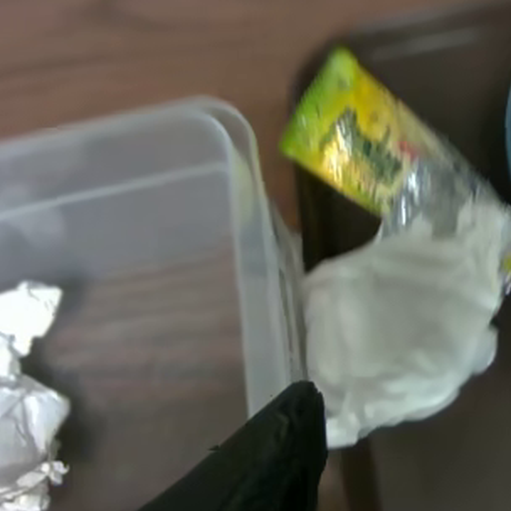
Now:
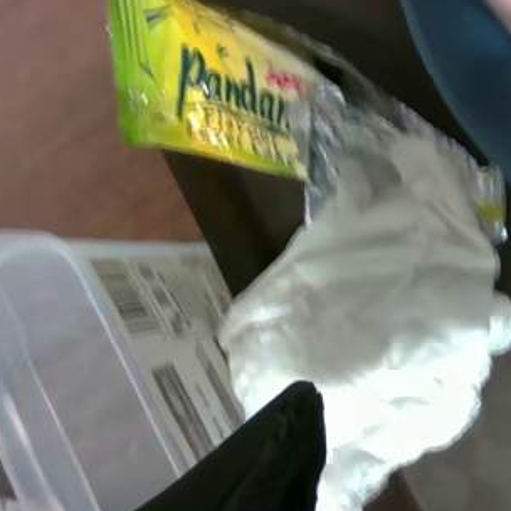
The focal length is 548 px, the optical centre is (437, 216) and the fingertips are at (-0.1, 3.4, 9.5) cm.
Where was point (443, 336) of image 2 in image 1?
[450, 338]
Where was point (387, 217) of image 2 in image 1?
[441, 249]
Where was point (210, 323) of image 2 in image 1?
[297, 273]
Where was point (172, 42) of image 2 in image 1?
[342, 101]
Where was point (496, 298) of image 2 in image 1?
[490, 329]
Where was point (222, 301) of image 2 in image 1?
[300, 267]
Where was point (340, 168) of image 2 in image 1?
[417, 213]
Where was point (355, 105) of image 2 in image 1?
[449, 175]
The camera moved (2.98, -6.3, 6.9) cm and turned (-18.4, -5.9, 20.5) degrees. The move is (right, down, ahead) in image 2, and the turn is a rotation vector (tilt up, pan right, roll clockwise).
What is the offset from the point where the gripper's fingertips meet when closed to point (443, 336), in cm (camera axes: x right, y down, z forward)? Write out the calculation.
In image 1: (450, 338)
Lens distortion: small
With the camera's turn undone = (450, 338) rotated by (18.4, 5.9, -20.5) degrees = (516, 141)
Shift in y = 141 - 336 = -195 px
Pixels from centre = 141 - 216 = -75 px
Depth = (focal length * move down - pixels from centre * move ahead) / shift = (548 * (-6.3) - (-75) * 6.9) / (-195) = (-3452.4 - (-517.5)) / (-195) = -2934.9 / (-195) = 15.1 cm
Right of the camera = (x - centre x) * depth / focal length = (443 - 437) * 15.1 / 548 = 0.2 cm
Down from the camera = (y - centre y) * depth / focal length = (336 - 216) * 15.1 / 548 = 3.3 cm
Offset = (right, down, depth) - fingertips = (0.2, 3.3, 15.1) - (-0.1, 3.4, 9.5) = (0.3, -0.1, 5.6) cm
Between the fingers? no
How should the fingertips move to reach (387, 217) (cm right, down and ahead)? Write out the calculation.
In image 1: (441, 249)
Lens distortion: small
With the camera's turn undone = (441, 249) rotated by (18.4, 5.9, -20.5) degrees = (478, 59)
Shift in y = 59 - 217 = -158 px
Pixels from centre = 59 - 216 = -157 px
Depth = (focal length * move down - pixels from centre * move ahead) / shift = (548 * (-6.3) - (-157) * 6.9) / (-158) = (-3452.4 - (-1083.3)) / (-158) = -2369.1 / (-158) = 15.0 cm
Right of the camera = (x - centre x) * depth / focal length = (387 - 437) * 15.0 / 548 = -1.4 cm
Down from the camera = (y - centre y) * depth / focal length = (217 - 216) * 15.0 / 548 = 0.0 cm
Offset = (right, down, depth) - fingertips = (-1.4, 0.0, 15.0) - (-0.1, 3.4, 9.5) = (-1.3, -3.4, 5.5) cm
Between the fingers? no
